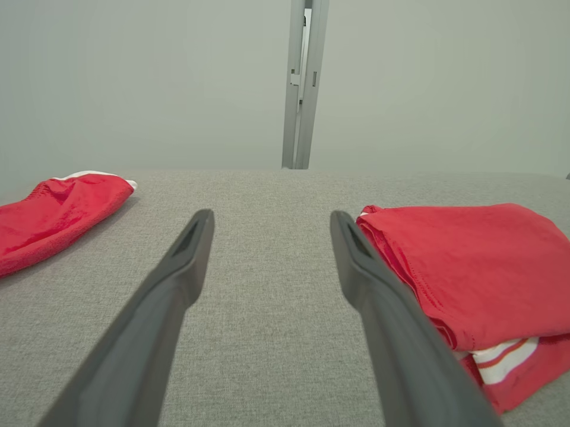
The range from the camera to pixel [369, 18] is 67 cm.
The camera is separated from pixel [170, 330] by 7 cm.
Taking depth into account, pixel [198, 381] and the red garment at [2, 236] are 25 cm apart.
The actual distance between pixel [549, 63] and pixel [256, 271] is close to 102 cm.
